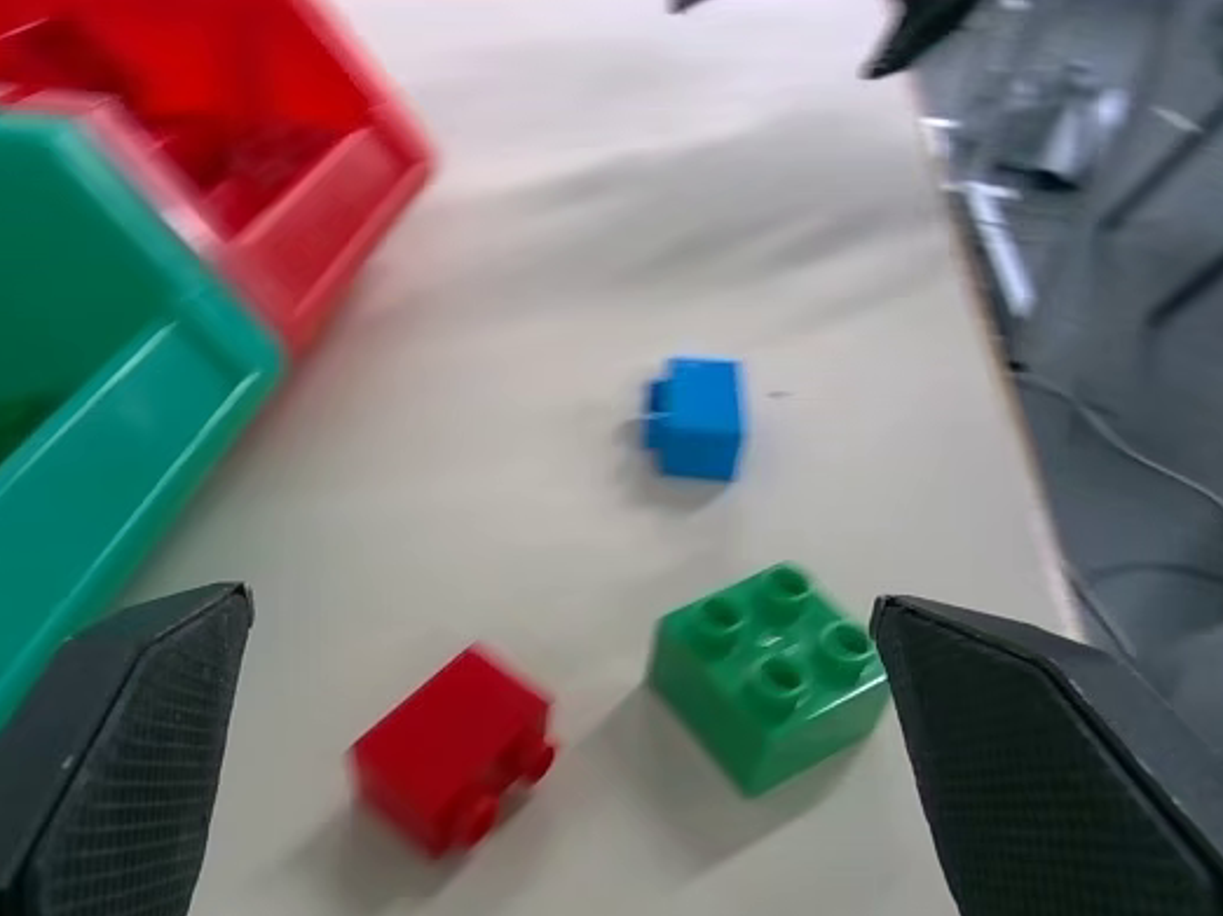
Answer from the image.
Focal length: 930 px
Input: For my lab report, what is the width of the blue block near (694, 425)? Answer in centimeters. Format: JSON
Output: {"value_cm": 2.5}
